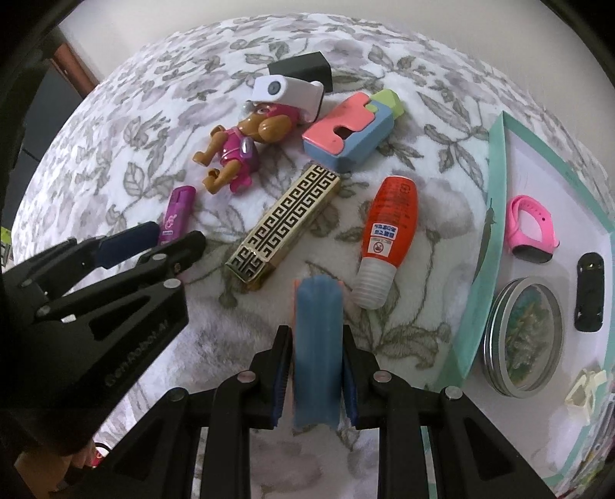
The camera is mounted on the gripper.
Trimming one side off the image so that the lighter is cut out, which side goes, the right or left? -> left
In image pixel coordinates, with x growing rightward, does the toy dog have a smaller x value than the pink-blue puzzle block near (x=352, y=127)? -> yes
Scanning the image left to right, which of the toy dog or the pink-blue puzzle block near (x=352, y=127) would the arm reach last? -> the pink-blue puzzle block
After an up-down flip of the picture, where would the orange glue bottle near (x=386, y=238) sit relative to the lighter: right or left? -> right
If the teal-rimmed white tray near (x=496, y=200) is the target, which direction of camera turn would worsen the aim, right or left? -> left
